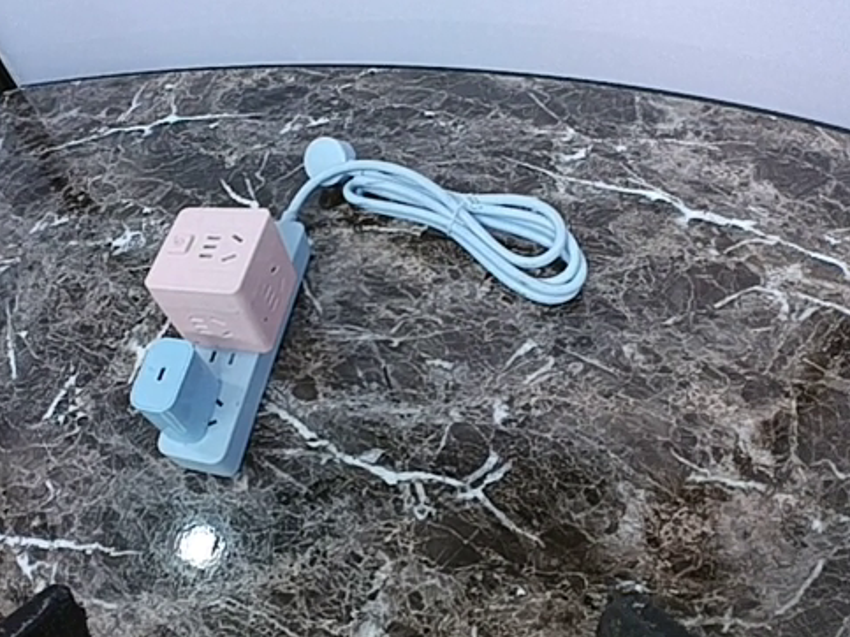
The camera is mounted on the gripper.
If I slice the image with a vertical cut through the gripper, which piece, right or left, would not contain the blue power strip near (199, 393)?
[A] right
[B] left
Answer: [A]
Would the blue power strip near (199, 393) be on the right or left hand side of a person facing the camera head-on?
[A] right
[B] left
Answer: [A]
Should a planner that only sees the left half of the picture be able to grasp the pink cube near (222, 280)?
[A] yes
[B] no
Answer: [A]
